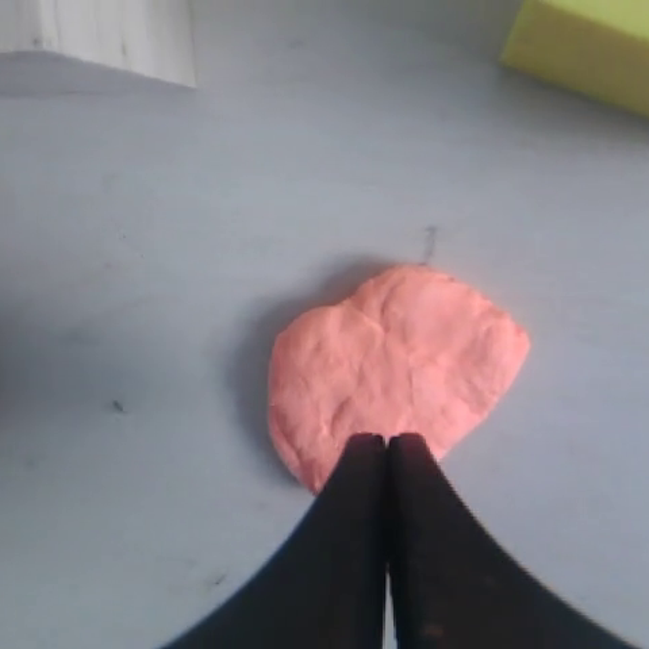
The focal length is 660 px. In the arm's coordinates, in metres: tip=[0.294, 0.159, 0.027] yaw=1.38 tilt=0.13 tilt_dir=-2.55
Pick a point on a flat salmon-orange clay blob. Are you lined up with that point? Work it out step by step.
Flat salmon-orange clay blob: pixel (404, 360)
Spot straight below the gripper: (398, 407)
Offset right in the image ~ 0.001 m
Offset up in the image ~ 0.011 m
Image right, in the arm's axes = (cos(yaw), sin(yaw)) = (cos(1.38), sin(1.38)) = (0.190, 0.982)
Image up, in the arm's axes = (-sin(yaw), cos(yaw)) = (-0.982, 0.190)
Move = offset right * image right + offset up * image up = 0.001 * (0.190, 0.982) + 0.011 * (-0.982, 0.190) = (-0.011, 0.003) m
Target = tip + move = (0.294, 0.159) + (-0.011, 0.003) = (0.283, 0.162) m
Length of the move = sqrt((-0.011)**2 + 0.003**2) = 0.011 m
Lined up (within 0.02 m)? 0.011 < 0.02, so yes
